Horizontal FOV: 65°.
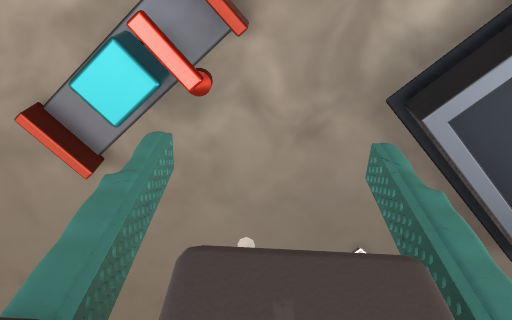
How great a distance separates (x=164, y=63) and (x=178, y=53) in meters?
0.01

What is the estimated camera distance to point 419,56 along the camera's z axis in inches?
12.15

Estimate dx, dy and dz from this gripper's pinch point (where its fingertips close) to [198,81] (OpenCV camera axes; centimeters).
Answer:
(-4.0, -4.5, 7.0)

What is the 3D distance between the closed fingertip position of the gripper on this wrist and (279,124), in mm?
169

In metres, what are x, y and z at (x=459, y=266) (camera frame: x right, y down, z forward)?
(0.049, 0.026, 0.098)

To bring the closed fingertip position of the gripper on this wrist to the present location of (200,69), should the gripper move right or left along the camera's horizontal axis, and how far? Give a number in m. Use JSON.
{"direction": "left", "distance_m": 0.040}

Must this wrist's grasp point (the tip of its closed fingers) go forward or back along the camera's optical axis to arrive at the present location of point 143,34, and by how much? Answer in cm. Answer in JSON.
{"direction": "forward", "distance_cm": 5.9}

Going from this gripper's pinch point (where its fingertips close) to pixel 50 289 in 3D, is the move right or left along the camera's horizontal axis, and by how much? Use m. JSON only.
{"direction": "left", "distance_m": 0.049}

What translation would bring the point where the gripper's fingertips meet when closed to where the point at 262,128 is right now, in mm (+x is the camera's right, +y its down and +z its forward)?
(-1, -24, 168)

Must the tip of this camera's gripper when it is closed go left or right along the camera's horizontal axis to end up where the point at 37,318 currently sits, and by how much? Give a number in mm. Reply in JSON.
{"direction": "left", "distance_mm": 48}

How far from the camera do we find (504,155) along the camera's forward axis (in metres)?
0.34

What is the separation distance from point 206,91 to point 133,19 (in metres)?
0.06

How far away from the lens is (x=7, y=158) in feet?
1.16

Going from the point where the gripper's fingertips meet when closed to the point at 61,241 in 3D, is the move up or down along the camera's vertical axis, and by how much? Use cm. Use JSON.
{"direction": "down", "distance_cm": 2.2}

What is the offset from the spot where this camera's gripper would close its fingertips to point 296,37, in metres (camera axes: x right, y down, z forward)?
(0.024, -0.090, 0.135)

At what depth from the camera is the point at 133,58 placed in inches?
10.37

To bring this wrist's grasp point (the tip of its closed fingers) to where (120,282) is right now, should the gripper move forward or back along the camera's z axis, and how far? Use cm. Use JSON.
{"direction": "back", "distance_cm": 6.1}

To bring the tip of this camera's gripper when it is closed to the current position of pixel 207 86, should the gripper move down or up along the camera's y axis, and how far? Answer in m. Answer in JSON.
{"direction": "up", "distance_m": 0.043}

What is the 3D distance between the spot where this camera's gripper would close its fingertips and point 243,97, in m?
0.17
